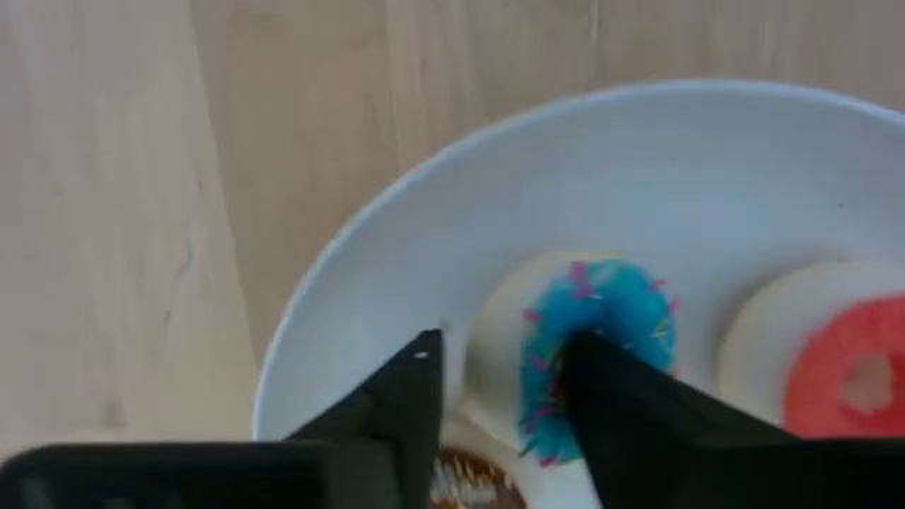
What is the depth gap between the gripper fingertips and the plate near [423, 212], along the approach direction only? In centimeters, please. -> approx. 1.1cm
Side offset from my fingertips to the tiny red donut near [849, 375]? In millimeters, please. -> right: 76mm
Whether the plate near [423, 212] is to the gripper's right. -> nope
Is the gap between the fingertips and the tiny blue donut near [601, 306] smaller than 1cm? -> nope
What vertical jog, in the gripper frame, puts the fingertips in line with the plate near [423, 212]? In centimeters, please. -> up: 2.8cm
